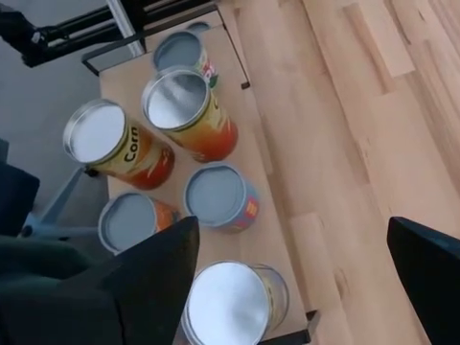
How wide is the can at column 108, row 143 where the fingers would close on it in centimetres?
About 6.2 centimetres.
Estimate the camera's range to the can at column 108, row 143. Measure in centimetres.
Looks like 29.3 centimetres.
